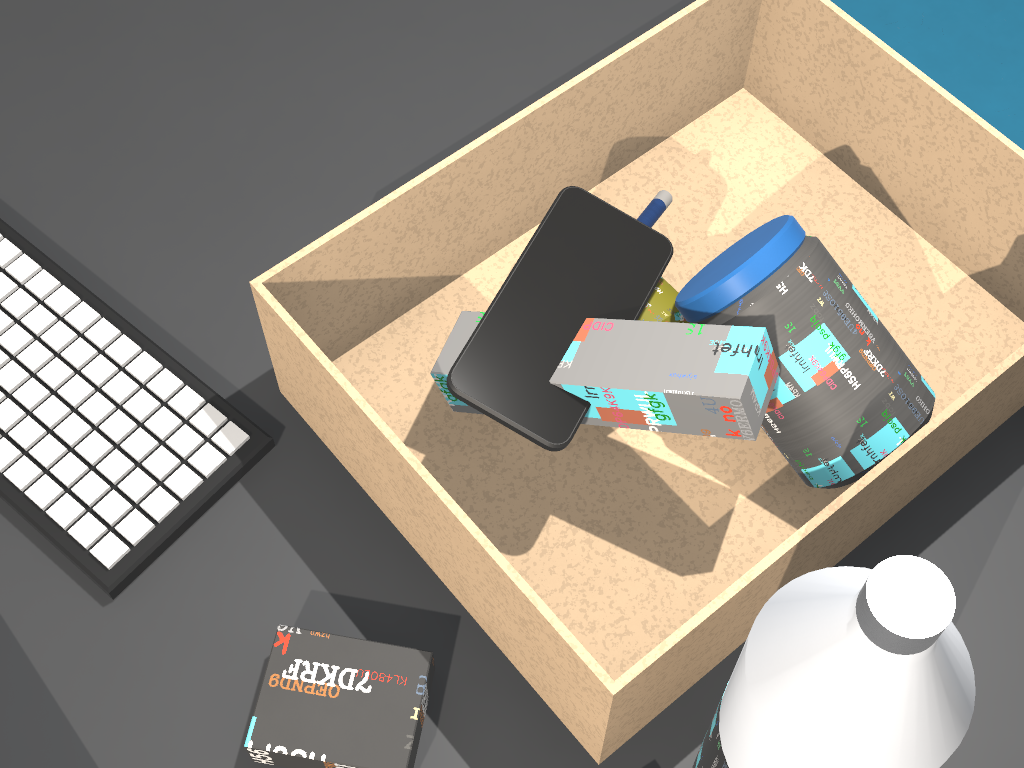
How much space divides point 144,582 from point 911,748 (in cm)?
46.4

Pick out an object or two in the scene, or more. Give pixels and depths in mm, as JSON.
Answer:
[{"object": "jar", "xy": [818, 353], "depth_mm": 752}, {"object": "box", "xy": [339, 702], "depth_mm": 738}]

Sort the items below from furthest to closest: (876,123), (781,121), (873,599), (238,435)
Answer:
1. (781,121)
2. (876,123)
3. (238,435)
4. (873,599)

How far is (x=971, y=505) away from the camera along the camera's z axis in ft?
2.723

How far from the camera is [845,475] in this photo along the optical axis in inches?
30.37

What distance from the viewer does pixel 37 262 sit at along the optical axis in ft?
2.951

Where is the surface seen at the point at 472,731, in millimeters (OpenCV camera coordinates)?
(-22, 189, 761)

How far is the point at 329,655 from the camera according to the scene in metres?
0.751

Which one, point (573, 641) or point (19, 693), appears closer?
point (573, 641)

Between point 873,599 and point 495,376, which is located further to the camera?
point 495,376

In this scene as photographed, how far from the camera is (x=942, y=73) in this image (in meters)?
1.960

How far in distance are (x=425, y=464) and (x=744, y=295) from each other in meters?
0.219

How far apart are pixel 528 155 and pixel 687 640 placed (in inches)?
13.02

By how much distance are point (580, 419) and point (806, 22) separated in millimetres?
325

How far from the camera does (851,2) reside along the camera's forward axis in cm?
202.8

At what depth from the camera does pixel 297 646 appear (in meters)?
0.754

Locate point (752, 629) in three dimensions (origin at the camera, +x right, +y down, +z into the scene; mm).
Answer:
(94, 96, 545)

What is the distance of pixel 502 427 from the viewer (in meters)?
0.852
